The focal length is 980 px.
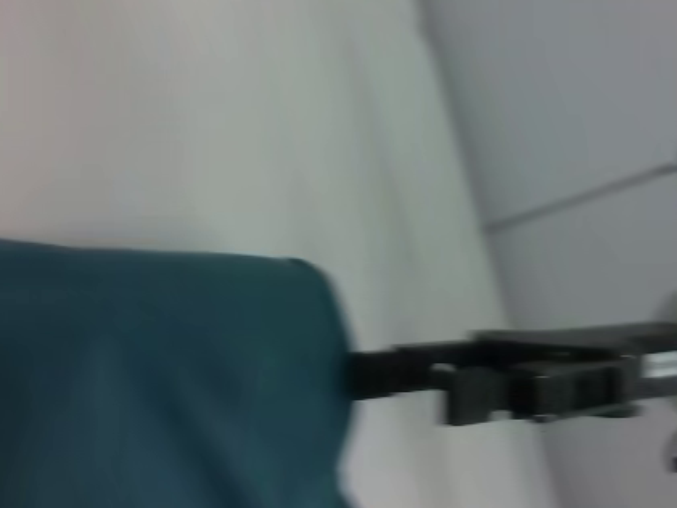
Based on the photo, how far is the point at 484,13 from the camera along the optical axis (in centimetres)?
93.4

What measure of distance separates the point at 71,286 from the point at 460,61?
0.684m

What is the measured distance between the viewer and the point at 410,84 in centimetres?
84.7

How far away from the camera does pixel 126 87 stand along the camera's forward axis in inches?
16.48

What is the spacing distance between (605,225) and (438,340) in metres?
0.264

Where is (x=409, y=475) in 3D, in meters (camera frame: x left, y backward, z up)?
(-0.041, -0.570, -0.129)

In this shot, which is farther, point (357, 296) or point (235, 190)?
point (357, 296)

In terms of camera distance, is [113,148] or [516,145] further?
[516,145]

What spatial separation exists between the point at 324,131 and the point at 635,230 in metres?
0.377

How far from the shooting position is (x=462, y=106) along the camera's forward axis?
94.0 cm

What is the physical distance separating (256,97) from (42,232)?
22.2 centimetres

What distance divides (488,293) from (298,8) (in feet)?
1.105

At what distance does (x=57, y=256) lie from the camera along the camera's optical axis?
12.69 inches

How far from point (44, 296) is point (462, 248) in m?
0.560

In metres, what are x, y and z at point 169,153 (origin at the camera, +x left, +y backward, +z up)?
(0.075, -0.434, 0.045)

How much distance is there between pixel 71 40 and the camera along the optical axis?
39.2 centimetres

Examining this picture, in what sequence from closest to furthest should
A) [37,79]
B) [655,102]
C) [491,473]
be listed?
[37,79] → [491,473] → [655,102]

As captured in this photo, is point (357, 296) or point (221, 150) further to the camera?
point (357, 296)

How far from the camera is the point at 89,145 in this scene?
38.1 cm

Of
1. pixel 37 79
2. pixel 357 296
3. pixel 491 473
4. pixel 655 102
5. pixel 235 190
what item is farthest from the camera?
pixel 655 102

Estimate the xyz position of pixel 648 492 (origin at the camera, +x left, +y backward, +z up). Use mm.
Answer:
(-271, -859, -209)

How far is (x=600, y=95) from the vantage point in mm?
886

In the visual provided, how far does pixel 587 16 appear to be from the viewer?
35.15 inches
